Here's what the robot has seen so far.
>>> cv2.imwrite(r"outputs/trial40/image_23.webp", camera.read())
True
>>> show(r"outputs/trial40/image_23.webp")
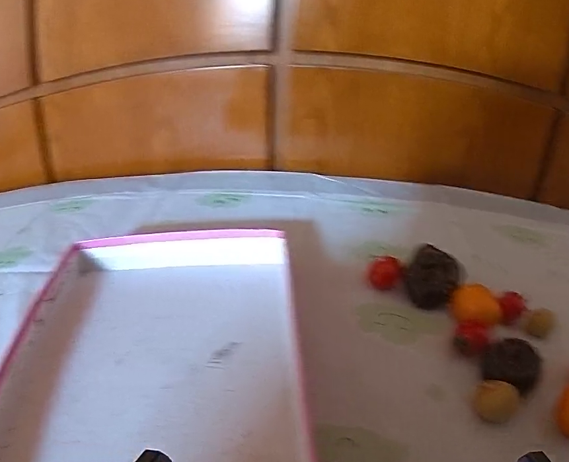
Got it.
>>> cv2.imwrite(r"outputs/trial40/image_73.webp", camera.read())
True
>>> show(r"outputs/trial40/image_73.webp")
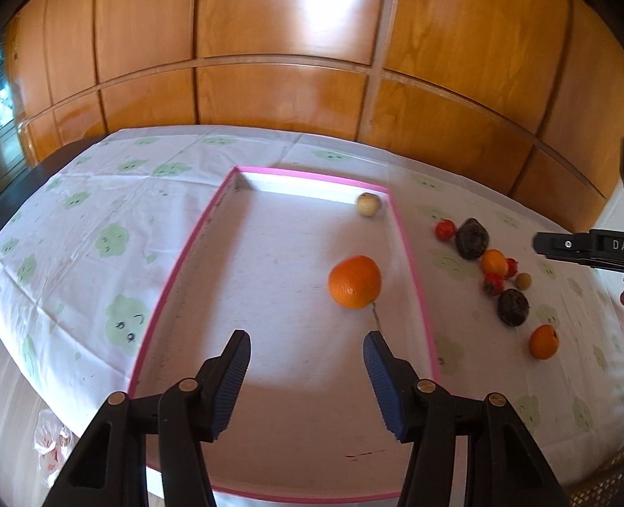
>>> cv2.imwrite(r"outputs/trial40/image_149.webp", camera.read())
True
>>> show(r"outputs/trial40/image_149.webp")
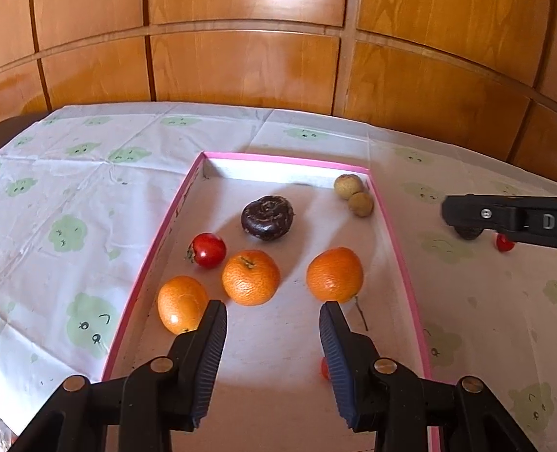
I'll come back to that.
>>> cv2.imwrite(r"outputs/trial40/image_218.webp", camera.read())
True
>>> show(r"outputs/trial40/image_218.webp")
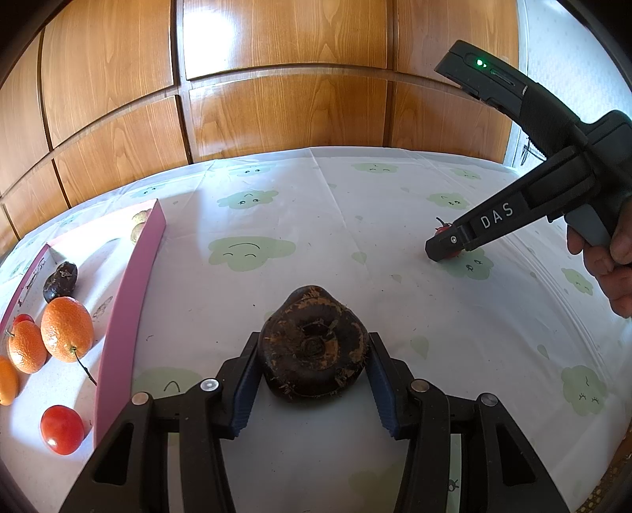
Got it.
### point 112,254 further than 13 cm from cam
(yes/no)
yes

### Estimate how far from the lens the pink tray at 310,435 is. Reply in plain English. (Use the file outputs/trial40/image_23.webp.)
The camera is 16.6 cm from the pink tray at 310,435.

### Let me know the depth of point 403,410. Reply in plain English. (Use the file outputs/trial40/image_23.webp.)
Looks like 21.1 cm.

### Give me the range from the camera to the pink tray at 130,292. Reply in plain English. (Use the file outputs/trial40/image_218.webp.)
I'd estimate 12.0 cm.

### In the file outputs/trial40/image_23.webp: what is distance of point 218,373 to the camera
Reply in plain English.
23.4 cm.

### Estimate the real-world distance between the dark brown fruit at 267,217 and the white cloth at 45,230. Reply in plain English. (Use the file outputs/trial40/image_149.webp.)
I'd say 24.4 cm.

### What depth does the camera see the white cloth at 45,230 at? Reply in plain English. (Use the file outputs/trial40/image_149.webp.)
Close to 25.3 cm.

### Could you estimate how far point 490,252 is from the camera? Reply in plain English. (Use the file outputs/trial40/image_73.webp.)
Approximately 25.3 cm.

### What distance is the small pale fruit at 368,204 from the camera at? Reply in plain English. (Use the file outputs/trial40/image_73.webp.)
I'd estimate 27.7 cm.

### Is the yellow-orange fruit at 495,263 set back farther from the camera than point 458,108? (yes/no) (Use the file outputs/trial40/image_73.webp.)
no

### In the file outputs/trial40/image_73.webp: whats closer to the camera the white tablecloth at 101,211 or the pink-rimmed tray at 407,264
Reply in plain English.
The closer one is the pink-rimmed tray.

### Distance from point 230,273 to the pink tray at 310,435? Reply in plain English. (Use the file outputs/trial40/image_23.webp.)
Around 18.0 cm.

